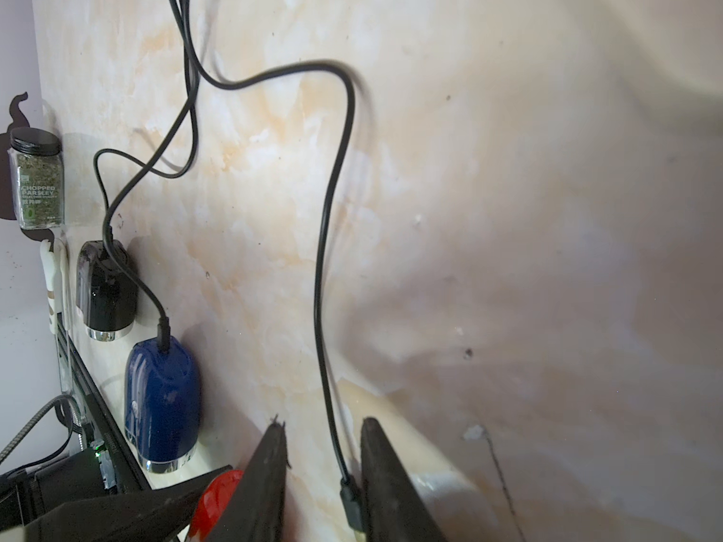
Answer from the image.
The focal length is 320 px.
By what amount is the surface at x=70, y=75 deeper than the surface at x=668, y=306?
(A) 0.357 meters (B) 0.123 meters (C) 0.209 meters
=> (C) 0.209 meters
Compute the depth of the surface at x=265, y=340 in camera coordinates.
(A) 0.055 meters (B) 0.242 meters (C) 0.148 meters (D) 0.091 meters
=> (C) 0.148 meters
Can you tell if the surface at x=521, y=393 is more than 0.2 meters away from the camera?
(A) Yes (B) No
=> (B) No
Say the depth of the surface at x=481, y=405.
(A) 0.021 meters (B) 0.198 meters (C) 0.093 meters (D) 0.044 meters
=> (C) 0.093 meters
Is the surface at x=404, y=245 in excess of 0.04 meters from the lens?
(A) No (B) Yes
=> (B) Yes
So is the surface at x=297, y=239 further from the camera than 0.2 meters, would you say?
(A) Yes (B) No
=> (B) No
